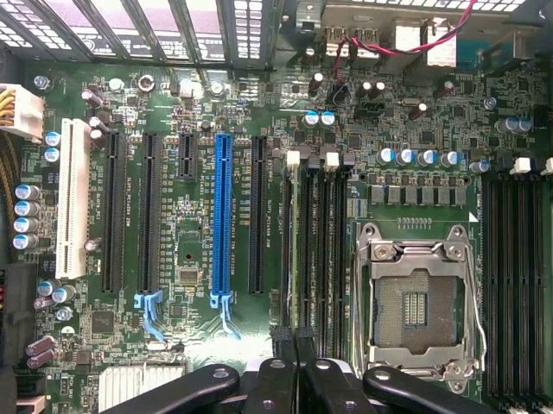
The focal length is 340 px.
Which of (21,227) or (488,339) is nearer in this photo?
(21,227)

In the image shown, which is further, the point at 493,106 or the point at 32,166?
the point at 493,106

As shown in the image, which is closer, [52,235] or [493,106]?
[52,235]

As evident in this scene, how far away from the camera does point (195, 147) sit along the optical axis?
0.646 ft

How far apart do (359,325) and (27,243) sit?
19.3 cm

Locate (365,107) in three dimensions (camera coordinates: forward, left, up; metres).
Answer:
(0.201, -0.053, 0.061)

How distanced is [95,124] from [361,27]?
159 millimetres

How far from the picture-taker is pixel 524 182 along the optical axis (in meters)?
0.21

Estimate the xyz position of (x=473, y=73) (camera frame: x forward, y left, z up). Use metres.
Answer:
(0.217, -0.127, 0.089)

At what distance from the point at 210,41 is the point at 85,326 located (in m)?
0.17

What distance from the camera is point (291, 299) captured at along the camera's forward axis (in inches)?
7.79

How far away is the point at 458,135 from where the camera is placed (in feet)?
0.70

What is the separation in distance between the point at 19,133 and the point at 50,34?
0.179ft

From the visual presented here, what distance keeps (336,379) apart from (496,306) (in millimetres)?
169

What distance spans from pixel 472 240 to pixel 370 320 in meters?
0.08

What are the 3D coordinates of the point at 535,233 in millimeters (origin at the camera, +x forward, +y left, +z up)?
(212, -164, -14)

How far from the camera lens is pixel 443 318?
206mm

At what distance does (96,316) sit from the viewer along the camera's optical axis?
0.636ft

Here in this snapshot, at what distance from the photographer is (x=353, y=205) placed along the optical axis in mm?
207

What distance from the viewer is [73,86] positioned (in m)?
0.20

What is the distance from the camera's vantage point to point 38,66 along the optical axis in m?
0.20
